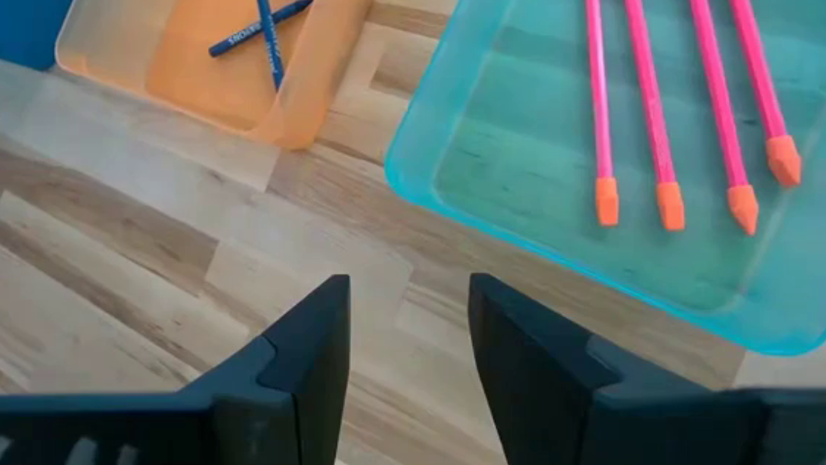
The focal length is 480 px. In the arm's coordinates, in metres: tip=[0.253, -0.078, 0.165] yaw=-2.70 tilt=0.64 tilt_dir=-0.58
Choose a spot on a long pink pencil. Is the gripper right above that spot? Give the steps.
Long pink pencil: at (740, 195)
Going straight down, the gripper lands at: (502, 293)
Offset right in the image: about 0.120 m
Offset up in the image: about 0.048 m
Image right, in the arm's axes = (cos(yaw), sin(yaw)) = (cos(-2.70), sin(-2.70)) = (-0.904, -0.427)
Image up, in the arm's axes = (-sin(yaw), cos(yaw)) = (0.427, -0.904)
Move = offset right * image right + offset up * image up = 0.120 * (-0.904, -0.427) + 0.048 * (0.427, -0.904) = (-0.088, -0.095) m
Target = tip + move = (0.253, -0.078) + (-0.088, -0.095) = (0.165, -0.173) m
Length of the move = sqrt((-0.088)^2 + (-0.095)^2) = 0.129 m
Lined up (within 0.02 m)? 0.129 >= 0.02, so no
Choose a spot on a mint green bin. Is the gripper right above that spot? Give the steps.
Mint green bin: at (489, 157)
Going straight down, the gripper lands at: (502, 293)
Offset right in the image: about -0.004 m
Offset up in the image: about 0.080 m
Image right, in the arm's axes = (cos(yaw), sin(yaw)) = (cos(-2.70), sin(-2.70)) = (-0.904, -0.427)
Image up, in the arm's axes = (-sin(yaw), cos(yaw)) = (0.427, -0.904)
Move = offset right * image right + offset up * image up = -0.004 * (-0.904, -0.427) + 0.080 * (0.427, -0.904) = (0.038, -0.071) m
Target = tip + move = (0.253, -0.078) + (0.038, -0.071) = (0.291, -0.149) m
Length of the move = sqrt(0.038^2 + (-0.071)^2) = 0.081 m
Lined up (within 0.02 m)? 0.081 >= 0.02, so no
